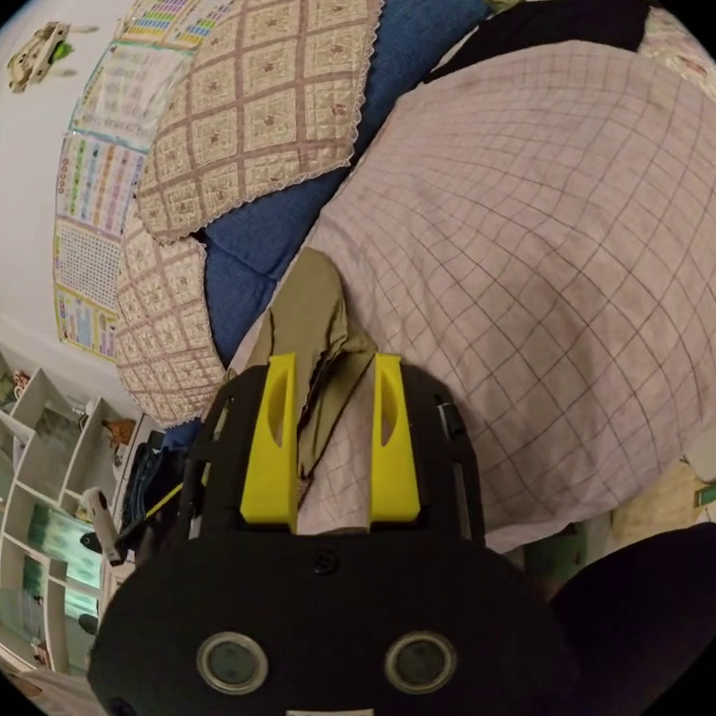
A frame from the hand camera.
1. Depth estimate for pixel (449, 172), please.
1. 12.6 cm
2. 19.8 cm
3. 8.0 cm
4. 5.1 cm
2.
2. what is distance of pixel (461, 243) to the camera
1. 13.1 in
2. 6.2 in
2.
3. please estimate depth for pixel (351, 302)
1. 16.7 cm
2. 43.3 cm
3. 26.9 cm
3.
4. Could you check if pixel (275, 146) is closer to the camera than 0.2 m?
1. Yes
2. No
2.
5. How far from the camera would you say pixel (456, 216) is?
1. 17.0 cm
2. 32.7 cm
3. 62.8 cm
1.
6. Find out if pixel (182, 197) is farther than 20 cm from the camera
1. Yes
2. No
1.
